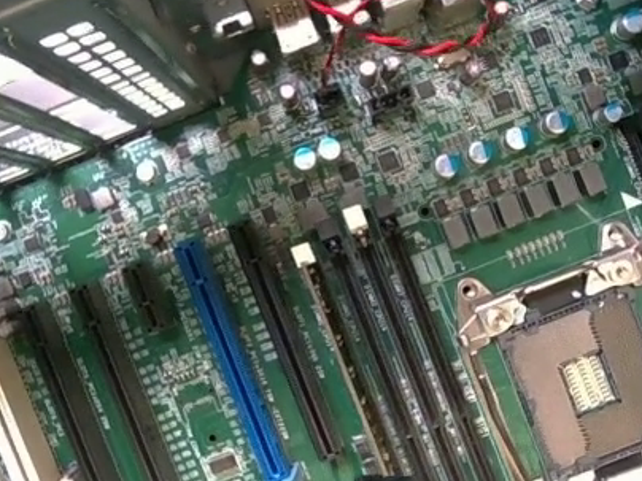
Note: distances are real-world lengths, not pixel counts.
Question: What's the spatial distance between point 417,197 and point 204,219? A rough figure will do.
Answer: Roughly 8 cm.

Question: Looking at this photo, what's the depth of point 61,308? A rough figure will do.
Answer: It's about 23 cm away.

Question: From the viewpoint of this shot, is point 23,173 under 40 cm away? True or false?
Answer: True.

Question: I want to know how far point 471,373 is from point 533,448. A rough figure will do.
Answer: Roughly 4 cm.

